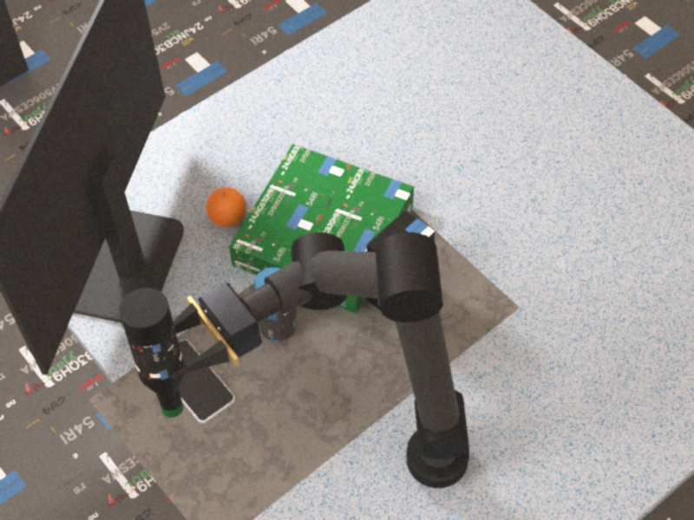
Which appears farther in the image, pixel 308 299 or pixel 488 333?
pixel 488 333

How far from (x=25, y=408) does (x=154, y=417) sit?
35.09 inches

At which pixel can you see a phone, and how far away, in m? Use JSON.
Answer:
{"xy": [202, 388], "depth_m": 1.894}

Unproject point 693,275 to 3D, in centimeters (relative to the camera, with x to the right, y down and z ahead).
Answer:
(59.0, 2.6, 200.7)

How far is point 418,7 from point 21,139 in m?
1.246

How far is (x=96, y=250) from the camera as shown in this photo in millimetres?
1891

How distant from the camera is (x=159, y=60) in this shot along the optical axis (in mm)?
3231

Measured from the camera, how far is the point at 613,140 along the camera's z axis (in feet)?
7.116

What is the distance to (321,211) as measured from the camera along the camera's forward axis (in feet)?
6.613

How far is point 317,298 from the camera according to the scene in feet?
5.188

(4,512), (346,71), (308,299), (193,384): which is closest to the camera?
(308,299)

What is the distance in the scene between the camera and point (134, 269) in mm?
2010

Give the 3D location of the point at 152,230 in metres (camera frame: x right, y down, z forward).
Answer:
(-0.341, -0.052, 2.063)

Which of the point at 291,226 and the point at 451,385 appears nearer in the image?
the point at 451,385

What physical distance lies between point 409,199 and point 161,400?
0.662 metres

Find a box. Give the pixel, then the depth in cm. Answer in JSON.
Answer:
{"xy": [317, 206], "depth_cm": 202.2}

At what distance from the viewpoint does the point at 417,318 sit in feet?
4.528

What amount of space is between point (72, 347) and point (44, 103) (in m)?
0.763

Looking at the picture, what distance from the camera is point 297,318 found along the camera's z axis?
197.2 cm
